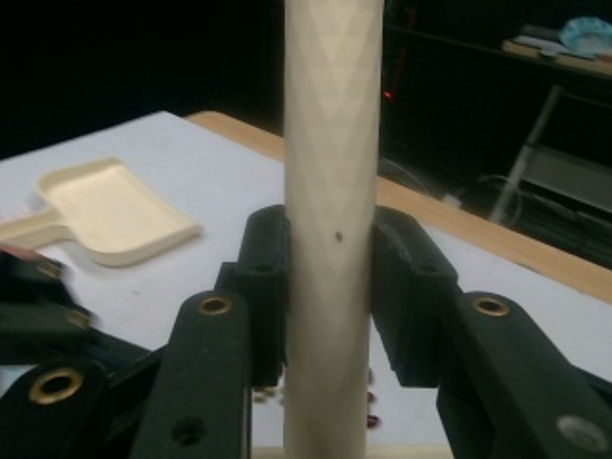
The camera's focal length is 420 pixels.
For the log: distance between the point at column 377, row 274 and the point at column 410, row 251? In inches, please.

0.5 in

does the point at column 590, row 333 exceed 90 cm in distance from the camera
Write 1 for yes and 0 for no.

0

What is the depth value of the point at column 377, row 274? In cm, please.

9.4 cm

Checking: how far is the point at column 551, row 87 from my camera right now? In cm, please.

144.6 cm

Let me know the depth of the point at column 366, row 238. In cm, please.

9.5 cm

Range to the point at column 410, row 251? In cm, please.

8.2 cm

